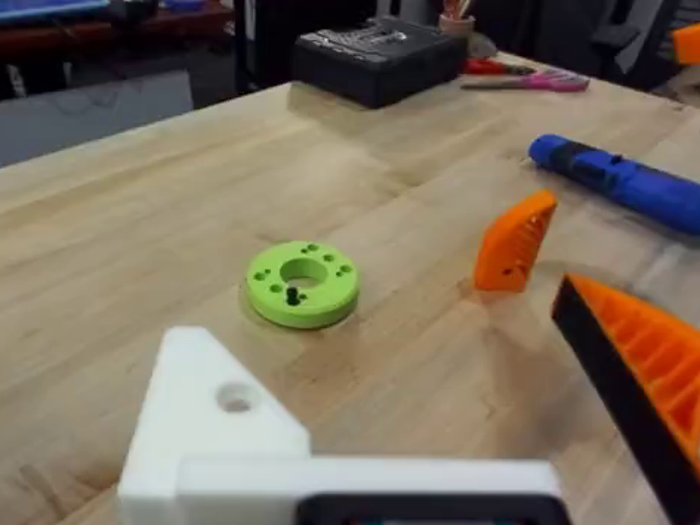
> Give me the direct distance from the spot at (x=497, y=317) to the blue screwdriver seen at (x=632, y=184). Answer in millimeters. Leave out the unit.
246
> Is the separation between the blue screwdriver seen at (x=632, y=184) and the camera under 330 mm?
No
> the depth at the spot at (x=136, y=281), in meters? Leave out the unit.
0.429
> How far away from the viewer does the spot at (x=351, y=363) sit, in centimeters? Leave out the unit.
38.2
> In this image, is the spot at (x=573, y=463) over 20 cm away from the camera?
Yes
